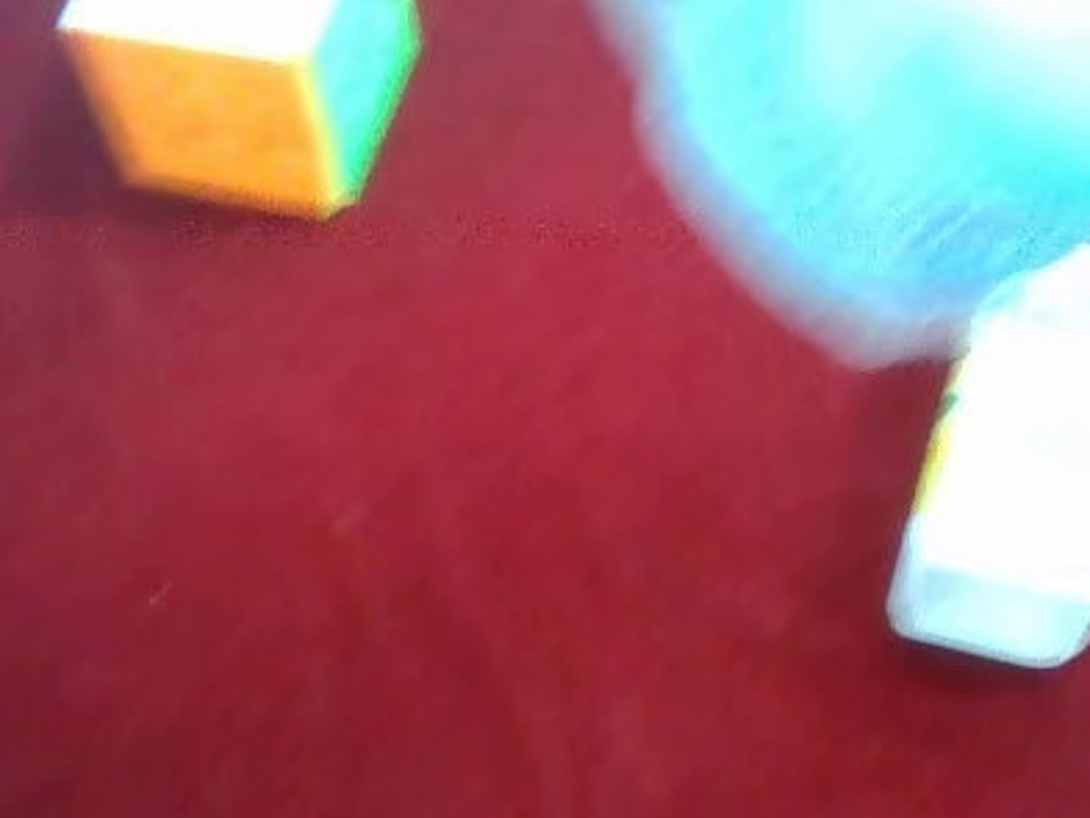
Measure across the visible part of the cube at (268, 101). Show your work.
Actual span ≈ 8.0 cm
Opposite edges: (90, 101), (400, 101)
Span in the image = 400 − 90 = 310 px
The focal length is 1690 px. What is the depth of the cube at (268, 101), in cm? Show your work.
Distance from the camera = focal length × actual span ÷ span in the image = 1690 × 8.0 ÷ 310 = 43.6 cm
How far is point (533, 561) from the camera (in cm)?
39.3
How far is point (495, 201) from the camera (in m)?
0.440
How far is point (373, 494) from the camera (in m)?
0.402
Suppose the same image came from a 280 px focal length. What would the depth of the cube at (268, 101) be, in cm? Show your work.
Distance from the camera = focal length × actual span ÷ span in the image = 280 × 8.0 ÷ 310 = 7.2 cm
